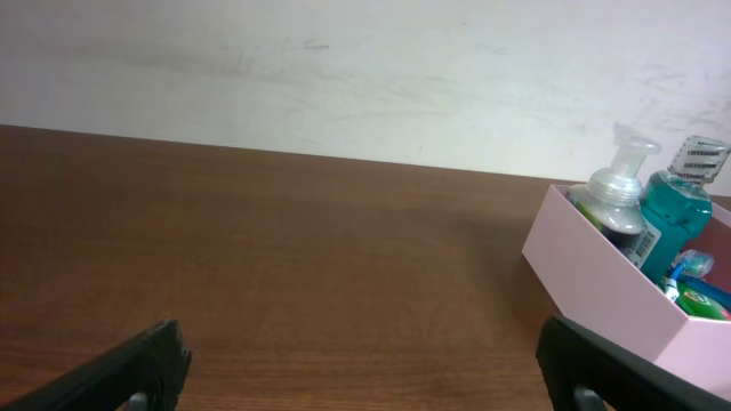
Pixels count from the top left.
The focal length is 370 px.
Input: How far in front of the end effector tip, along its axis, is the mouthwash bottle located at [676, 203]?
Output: 8.4 in
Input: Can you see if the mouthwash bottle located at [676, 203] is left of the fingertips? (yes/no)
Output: No
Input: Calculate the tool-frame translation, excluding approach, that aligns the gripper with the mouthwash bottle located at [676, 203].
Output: Right 10.5 in / down 2.5 in
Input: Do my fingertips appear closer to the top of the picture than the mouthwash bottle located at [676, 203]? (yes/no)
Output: No
